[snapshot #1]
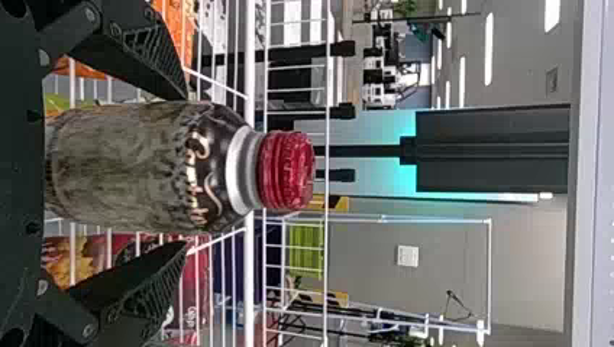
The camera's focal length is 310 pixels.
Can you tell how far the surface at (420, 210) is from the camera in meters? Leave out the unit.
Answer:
1.87
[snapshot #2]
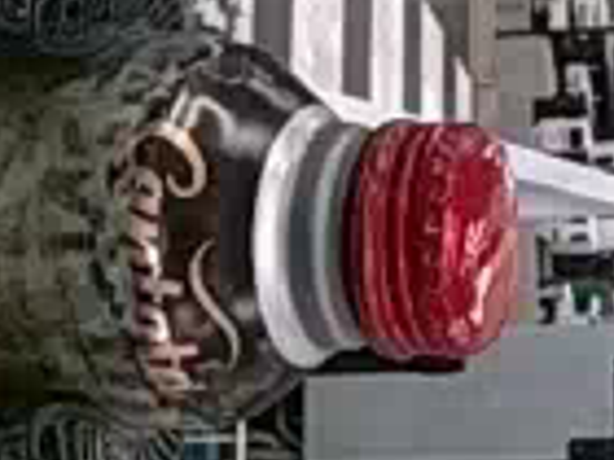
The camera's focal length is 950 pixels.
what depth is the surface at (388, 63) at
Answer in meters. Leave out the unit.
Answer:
4.63
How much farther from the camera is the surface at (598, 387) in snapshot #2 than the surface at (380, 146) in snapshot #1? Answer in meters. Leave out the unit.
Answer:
0.82
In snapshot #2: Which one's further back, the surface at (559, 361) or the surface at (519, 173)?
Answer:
surface at (559, 361)
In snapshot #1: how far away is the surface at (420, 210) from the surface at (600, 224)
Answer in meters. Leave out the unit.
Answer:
1.64
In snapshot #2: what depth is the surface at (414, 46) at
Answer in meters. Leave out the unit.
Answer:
5.16
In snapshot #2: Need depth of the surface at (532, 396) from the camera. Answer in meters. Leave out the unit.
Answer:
2.07
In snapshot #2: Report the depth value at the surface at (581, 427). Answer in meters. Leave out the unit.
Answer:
2.02
